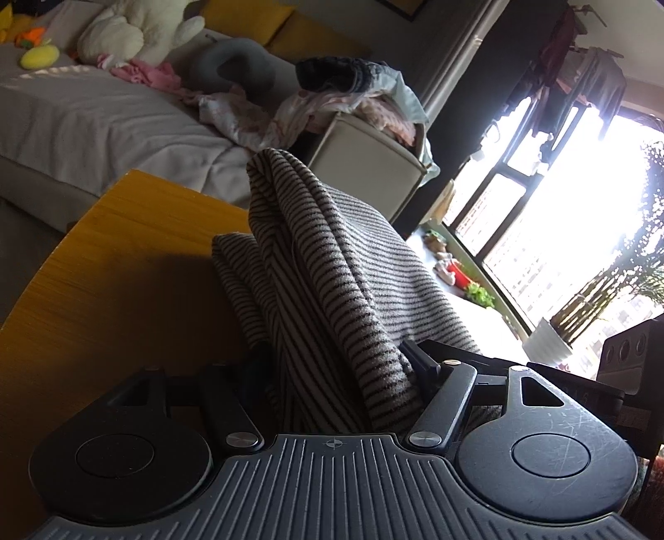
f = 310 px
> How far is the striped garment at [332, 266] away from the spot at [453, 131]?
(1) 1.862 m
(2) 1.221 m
2
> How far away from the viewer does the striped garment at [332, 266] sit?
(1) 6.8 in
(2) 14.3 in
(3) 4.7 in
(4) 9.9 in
3
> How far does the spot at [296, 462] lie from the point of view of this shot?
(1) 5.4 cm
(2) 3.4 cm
1
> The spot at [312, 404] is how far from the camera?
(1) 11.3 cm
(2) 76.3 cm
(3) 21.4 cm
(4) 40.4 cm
1
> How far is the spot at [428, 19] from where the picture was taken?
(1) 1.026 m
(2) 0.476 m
1
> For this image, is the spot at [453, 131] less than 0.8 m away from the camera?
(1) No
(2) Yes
1
